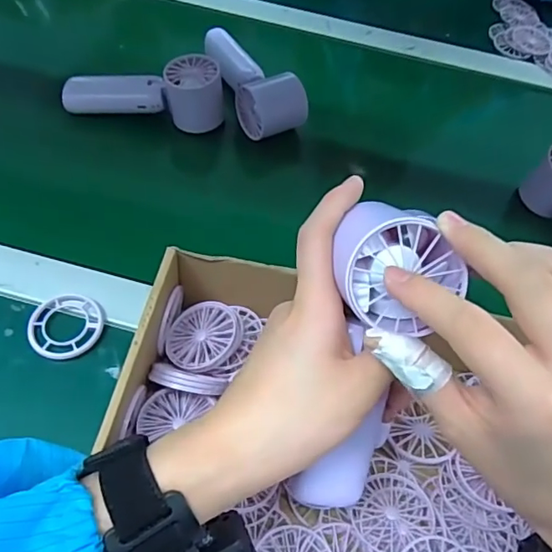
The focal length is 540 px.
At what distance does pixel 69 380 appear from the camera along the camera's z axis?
0.389 metres

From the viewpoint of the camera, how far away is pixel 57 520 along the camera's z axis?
21.0 cm

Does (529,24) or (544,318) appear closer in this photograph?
(544,318)

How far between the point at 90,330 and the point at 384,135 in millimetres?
753

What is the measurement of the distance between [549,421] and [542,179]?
37.9cm

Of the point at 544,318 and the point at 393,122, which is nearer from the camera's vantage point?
the point at 544,318

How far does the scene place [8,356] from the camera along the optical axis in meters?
0.395

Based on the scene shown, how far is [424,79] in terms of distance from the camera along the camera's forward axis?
0.947 metres

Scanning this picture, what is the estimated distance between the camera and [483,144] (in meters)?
0.925

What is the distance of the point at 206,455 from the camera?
0.228 meters

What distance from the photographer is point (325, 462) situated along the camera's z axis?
0.924ft

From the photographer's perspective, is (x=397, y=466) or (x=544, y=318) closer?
(x=544, y=318)

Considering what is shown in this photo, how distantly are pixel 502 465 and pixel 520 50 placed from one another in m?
0.623

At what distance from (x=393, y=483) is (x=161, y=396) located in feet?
0.532

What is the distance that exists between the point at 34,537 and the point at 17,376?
21.3 centimetres

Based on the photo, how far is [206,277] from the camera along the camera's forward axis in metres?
0.378

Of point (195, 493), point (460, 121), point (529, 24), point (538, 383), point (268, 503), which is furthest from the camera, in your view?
point (460, 121)

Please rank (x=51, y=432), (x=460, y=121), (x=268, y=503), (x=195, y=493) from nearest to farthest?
1. (x=195, y=493)
2. (x=268, y=503)
3. (x=51, y=432)
4. (x=460, y=121)

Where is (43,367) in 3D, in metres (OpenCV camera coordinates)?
(-0.169, 0.067, 0.391)

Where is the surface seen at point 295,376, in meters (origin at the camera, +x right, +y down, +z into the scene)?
(0.009, 0.045, 0.237)

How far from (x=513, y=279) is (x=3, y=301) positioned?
370 mm

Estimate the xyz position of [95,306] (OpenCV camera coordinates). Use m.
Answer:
(-0.140, 0.024, 0.416)

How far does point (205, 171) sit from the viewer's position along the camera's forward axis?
0.599 meters
